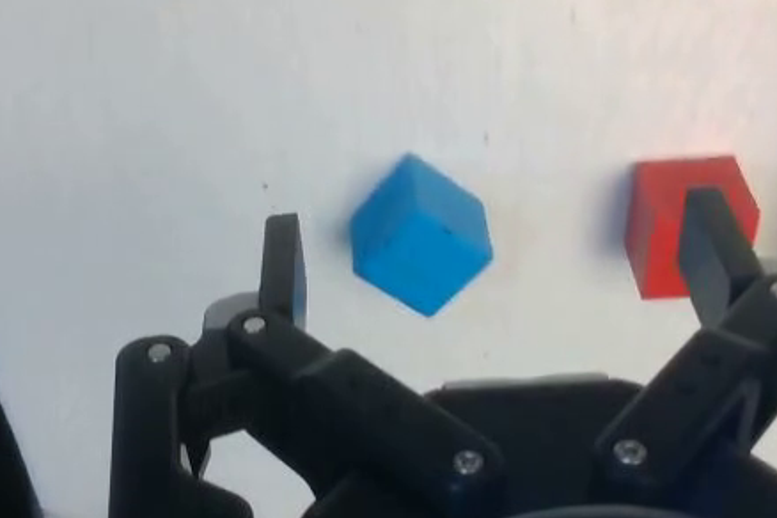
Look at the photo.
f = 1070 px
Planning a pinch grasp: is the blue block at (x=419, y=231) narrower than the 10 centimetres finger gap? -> Yes.
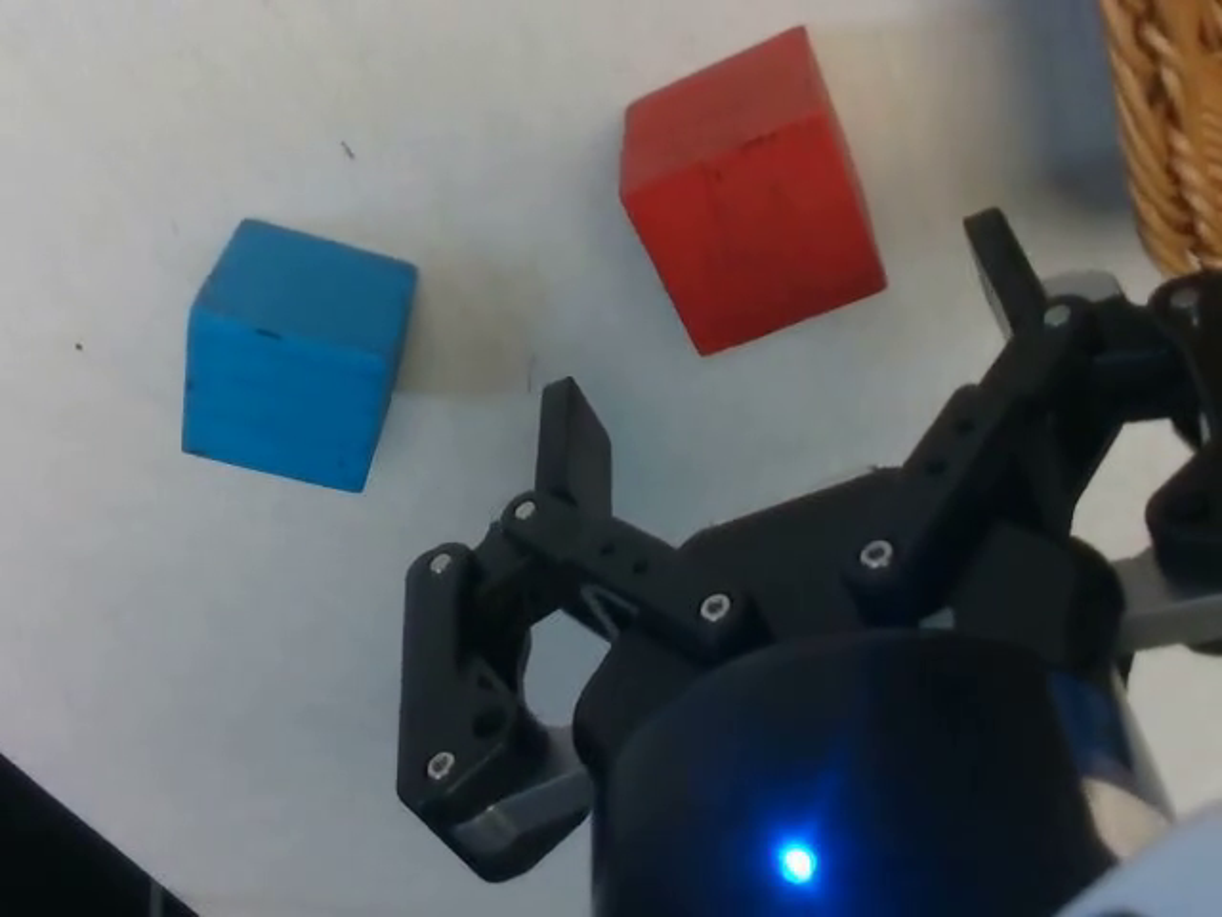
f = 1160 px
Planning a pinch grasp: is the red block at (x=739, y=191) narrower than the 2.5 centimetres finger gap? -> No.
